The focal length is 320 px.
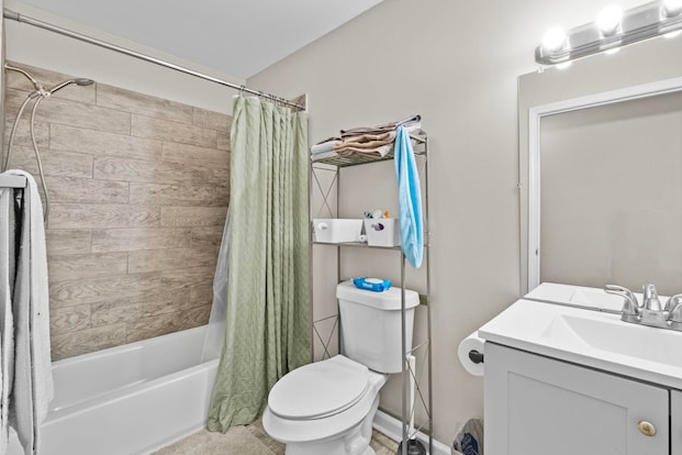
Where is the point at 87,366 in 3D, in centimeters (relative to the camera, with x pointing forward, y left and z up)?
(190, 152, -83)

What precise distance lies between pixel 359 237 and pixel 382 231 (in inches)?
10.3

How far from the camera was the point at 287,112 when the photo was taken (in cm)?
212

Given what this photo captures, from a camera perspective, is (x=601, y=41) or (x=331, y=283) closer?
(x=601, y=41)

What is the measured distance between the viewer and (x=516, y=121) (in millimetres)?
1351

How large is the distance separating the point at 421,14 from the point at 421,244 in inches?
47.3

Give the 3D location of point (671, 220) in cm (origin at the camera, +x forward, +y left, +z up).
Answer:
(106, -109, 2)

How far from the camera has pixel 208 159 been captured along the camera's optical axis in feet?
8.37

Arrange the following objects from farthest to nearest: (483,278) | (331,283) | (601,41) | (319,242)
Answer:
(331,283), (319,242), (483,278), (601,41)

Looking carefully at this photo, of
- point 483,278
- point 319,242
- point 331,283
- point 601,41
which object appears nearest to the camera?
point 601,41

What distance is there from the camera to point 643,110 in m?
1.10

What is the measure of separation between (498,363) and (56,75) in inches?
105

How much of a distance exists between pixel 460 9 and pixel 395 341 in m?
1.63

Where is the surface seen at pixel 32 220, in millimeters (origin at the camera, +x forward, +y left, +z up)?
(839, 812, 18)

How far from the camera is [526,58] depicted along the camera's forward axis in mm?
1326

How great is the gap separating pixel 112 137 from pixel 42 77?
0.44 meters

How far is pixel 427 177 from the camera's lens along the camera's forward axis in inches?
65.1

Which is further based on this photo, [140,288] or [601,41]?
[140,288]

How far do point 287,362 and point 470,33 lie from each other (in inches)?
84.6

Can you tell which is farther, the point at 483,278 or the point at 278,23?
the point at 278,23

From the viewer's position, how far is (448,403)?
5.18 feet

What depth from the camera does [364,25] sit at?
6.26 ft

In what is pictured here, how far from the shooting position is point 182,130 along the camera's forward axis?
2.40 metres
